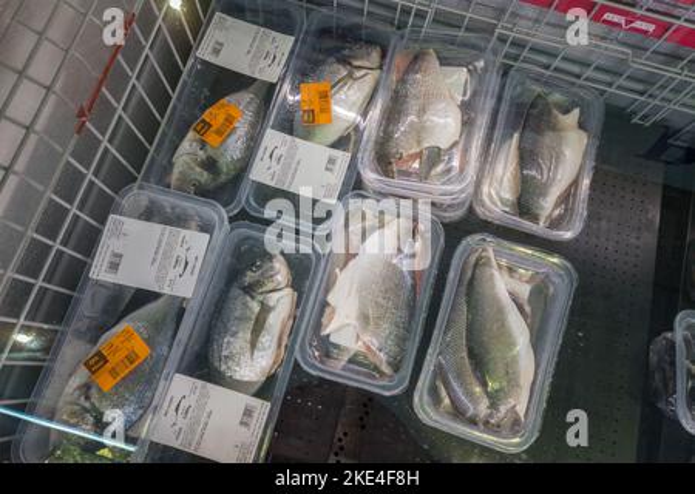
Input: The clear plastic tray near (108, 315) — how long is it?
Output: It comes to about 28.7 centimetres.
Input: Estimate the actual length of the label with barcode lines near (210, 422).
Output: Around 10.2 centimetres long.
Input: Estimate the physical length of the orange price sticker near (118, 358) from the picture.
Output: It's 5.7 centimetres long.
